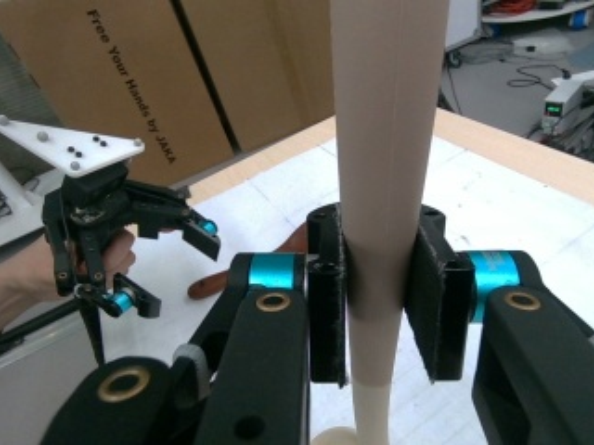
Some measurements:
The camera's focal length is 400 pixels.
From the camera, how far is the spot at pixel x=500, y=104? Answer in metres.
About 1.91 m from the camera.
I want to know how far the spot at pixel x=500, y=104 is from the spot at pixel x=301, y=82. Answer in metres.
Approximately 1.01 m.
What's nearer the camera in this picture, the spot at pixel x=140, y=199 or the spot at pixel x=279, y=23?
That's the spot at pixel x=140, y=199.
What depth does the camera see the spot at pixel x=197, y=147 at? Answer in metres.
Maybe 2.08 m.
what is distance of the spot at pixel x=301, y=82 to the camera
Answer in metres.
About 2.11 m.
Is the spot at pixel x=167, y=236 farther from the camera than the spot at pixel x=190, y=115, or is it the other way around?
The spot at pixel x=190, y=115 is the more distant one.
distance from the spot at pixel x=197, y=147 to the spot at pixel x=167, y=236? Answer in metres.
Looks like 1.58 m.
